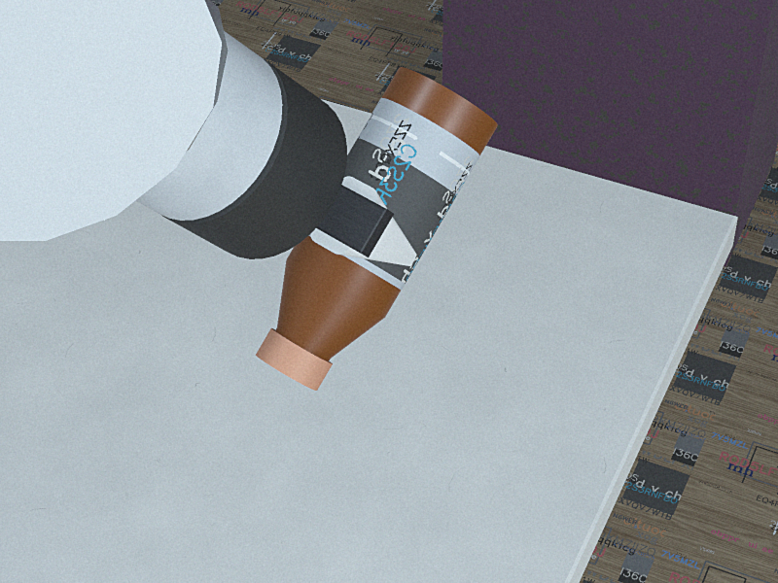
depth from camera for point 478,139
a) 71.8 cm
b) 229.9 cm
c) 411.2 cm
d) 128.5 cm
a
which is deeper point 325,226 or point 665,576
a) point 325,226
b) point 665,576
b
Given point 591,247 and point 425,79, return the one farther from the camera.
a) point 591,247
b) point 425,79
a
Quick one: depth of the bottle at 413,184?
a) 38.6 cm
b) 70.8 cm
b
